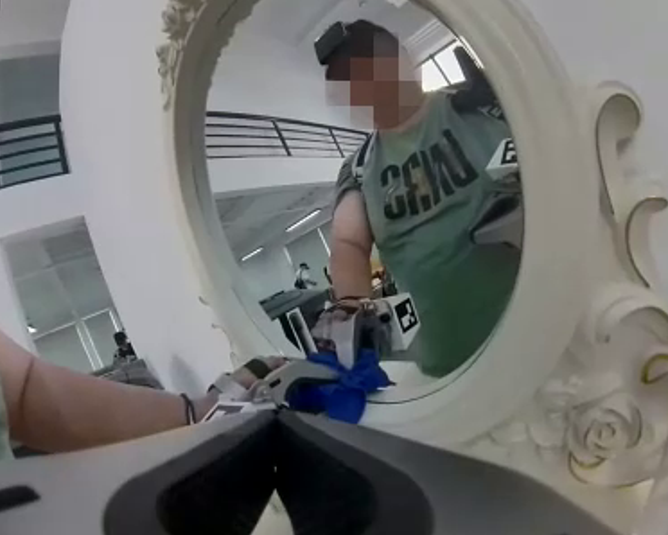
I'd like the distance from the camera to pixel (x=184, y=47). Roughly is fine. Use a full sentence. The range from the camera to pixel (x=184, y=47) is 29 cm.
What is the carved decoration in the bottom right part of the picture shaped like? It is shaped like a rose.
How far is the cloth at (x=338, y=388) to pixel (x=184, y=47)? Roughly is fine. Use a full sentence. A string stretched from the cloth at (x=338, y=388) to pixel (x=184, y=47) would measure 52 cm.
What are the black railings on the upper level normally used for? They are normally used to keep people from falling off the edge.
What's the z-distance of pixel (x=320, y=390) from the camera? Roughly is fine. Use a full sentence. The camera depth at pixel (x=320, y=390) is 31 cm.
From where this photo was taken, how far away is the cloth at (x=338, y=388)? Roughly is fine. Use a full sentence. The cloth at (x=338, y=388) lies at roughly 31 cm from the camera.
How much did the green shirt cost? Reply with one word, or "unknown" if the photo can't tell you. Unknown
